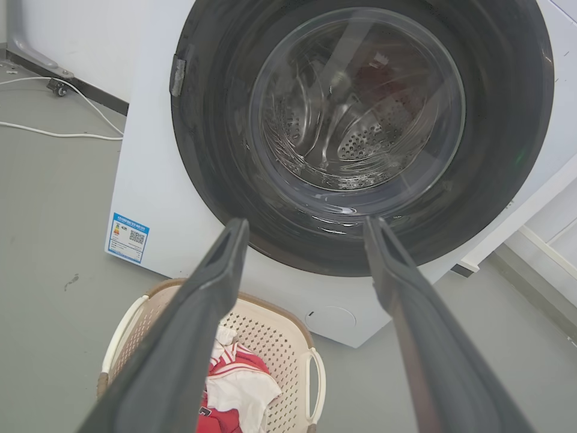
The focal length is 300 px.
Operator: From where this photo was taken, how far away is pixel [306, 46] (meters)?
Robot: 0.387
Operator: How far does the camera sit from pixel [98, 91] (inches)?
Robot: 42.1
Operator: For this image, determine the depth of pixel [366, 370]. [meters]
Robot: 0.728
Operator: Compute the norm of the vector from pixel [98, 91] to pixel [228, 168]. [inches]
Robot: 36.5
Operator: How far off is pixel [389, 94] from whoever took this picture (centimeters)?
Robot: 40.8
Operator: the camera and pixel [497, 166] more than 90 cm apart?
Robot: no
